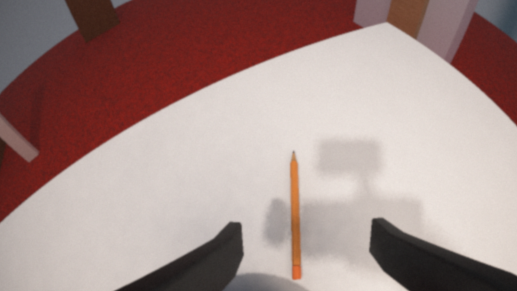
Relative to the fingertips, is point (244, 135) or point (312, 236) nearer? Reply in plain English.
Of point (244, 135) and point (312, 236), the one with less distance to the fingertips is point (312, 236).
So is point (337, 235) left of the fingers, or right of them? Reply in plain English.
To center on point (337, 235), the arm must translate right.
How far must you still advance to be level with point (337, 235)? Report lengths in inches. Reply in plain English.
Moving straight along its axis, the tool tip reaches the level of point (337, 235) after 2.7 inches.
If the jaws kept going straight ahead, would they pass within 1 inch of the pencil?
yes
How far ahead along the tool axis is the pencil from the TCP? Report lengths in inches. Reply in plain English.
The gripper's remaining advance to be level with the pencil is 2.8 inches.
